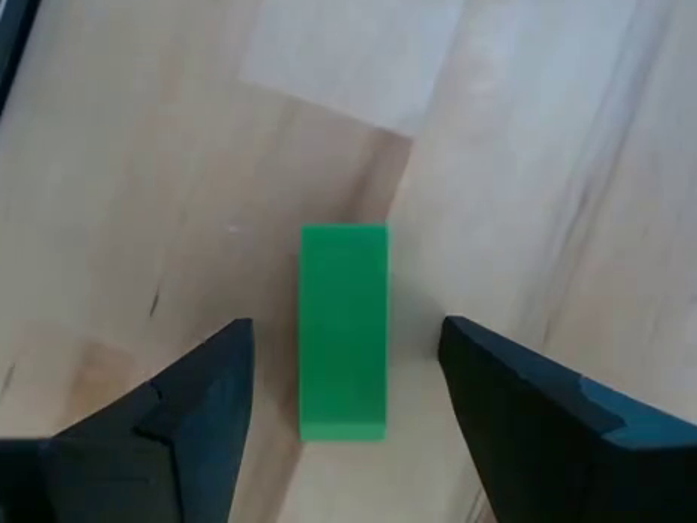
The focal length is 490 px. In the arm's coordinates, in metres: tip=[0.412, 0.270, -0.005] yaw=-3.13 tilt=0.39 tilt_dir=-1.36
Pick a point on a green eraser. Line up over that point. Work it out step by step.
Green eraser: pixel (345, 331)
Spot straight below the gripper: (356, 338)
Offset right in the image ~ -0.002 m
Offset up in the image ~ 0.002 m
Image right, in the arm's axes = (cos(yaw), sin(yaw)) = (cos(-3.13), sin(-3.13)) = (-1.000, -0.012)
Image up, in the arm's axes = (-sin(yaw), cos(yaw)) = (0.012, -1.000)
Move = offset right * image right + offset up * image up = -0.002 * (-1.000, -0.012) + 0.002 * (0.012, -1.000) = (0.002, -0.002) m
Target = tip + move = (0.412, 0.270) + (0.002, -0.002) = (0.414, 0.268) m
Length of the move = sqrt(0.002**2 + (-0.002)**2) = 0.003 m
Lined up before the move (within 0.02 m)? 0.003 < 0.02, so yes
